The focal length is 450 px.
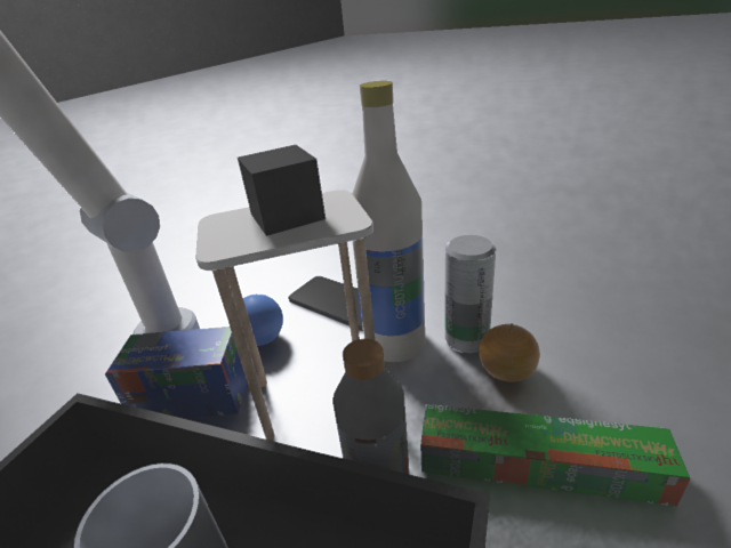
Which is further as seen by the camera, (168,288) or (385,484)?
(168,288)

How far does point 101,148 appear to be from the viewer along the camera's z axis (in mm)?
1549

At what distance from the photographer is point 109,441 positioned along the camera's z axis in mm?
440

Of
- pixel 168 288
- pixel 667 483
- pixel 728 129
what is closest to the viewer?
pixel 667 483

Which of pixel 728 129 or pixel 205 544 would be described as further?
pixel 728 129

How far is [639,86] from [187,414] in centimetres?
182.5

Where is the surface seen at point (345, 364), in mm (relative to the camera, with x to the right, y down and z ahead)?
(-14, 65, 320)

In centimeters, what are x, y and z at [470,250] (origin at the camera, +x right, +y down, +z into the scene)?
(10.9, -2.4, 46.7)

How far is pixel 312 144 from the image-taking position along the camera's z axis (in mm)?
1355

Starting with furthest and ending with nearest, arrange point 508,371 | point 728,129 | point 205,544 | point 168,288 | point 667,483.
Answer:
point 728,129
point 168,288
point 508,371
point 667,483
point 205,544

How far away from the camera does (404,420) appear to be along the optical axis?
1.154 ft

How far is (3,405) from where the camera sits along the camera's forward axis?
52.7cm

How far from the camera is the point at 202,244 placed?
361 mm

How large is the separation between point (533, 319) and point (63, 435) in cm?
52.4

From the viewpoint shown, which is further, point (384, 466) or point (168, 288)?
point (168, 288)

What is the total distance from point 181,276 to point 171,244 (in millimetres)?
137

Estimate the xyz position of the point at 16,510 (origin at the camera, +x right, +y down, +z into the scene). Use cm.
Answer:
(-29.1, 19.7, 37.3)

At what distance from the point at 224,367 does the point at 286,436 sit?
94 millimetres

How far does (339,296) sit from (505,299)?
0.229 m

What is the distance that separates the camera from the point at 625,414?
43.7cm

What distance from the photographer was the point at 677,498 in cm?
35.4

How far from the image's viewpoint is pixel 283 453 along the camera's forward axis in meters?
0.347

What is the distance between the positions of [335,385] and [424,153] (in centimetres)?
83.0
